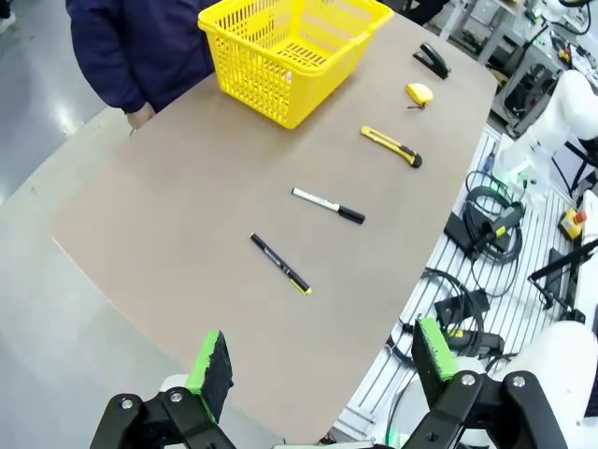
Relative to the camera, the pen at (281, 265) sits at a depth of 0.532m.
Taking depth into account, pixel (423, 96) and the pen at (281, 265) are 0.553m apart.
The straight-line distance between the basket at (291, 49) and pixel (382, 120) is 0.295m.
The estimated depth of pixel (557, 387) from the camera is 0.263m.
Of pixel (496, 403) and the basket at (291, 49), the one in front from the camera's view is pixel (496, 403).
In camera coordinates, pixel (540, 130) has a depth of 0.761m.
